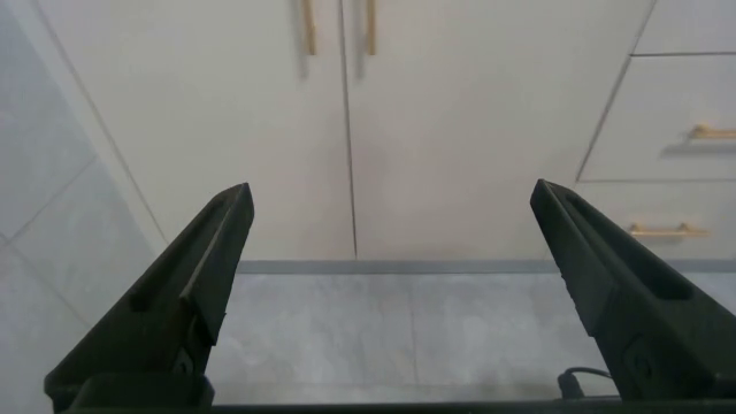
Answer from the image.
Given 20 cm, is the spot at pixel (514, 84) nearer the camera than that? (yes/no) no
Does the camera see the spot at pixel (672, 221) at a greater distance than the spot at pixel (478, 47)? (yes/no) yes
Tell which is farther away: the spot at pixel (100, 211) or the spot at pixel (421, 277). the spot at pixel (421, 277)
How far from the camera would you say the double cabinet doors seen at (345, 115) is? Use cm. 60 cm
